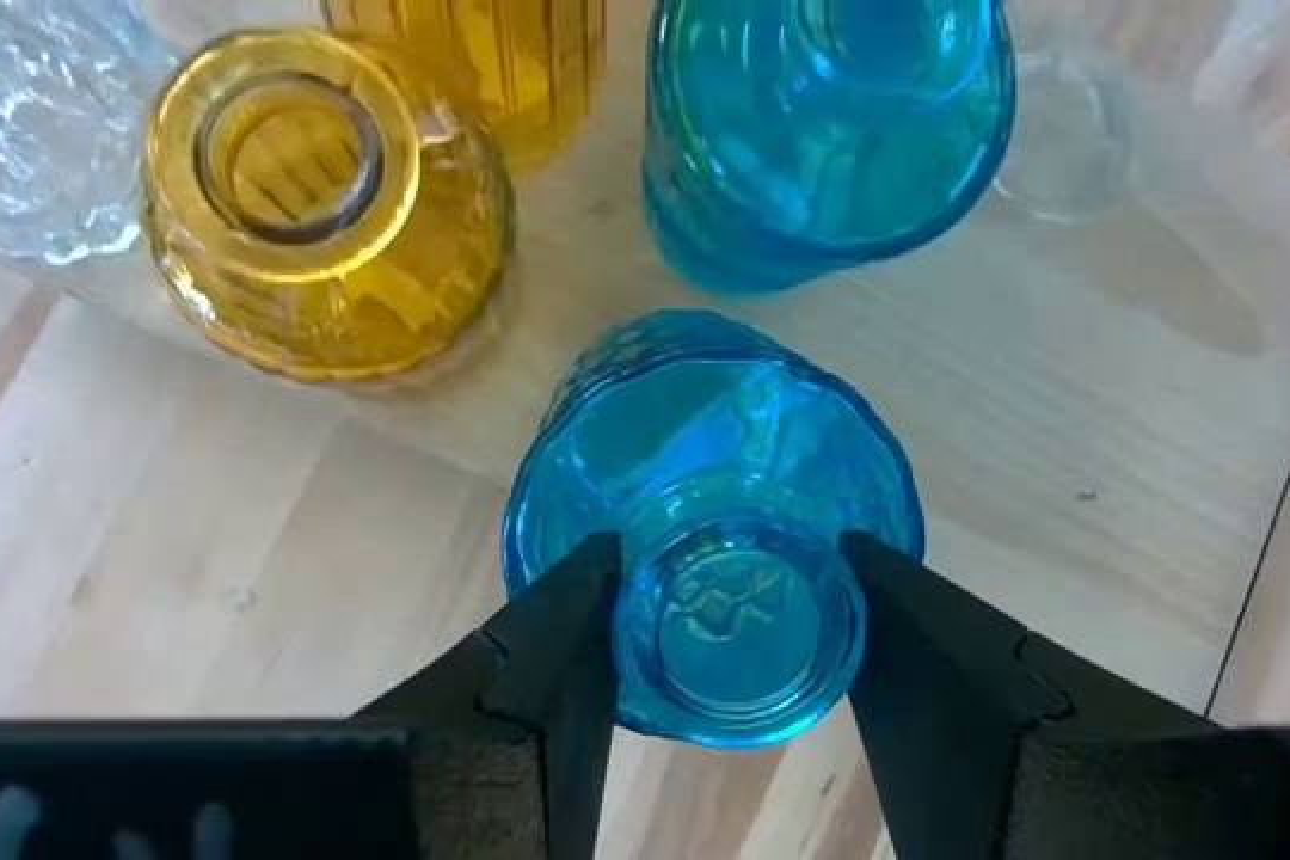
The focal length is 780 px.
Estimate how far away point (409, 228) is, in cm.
11.4
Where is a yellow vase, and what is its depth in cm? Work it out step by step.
Position in the image: (333, 213)
Edge pixels: (149, 205), (512, 205)
Span in pixels = 512 − 149 = 363 px
Real span ≈ 5.4 cm
Depth = focal length × real span / span in pixels = 780 × 5.4 / 363 = 11.6 cm
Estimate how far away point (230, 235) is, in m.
0.107
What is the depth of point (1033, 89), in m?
0.233
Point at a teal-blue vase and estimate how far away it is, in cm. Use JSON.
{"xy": [832, 103], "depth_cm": 12.4}
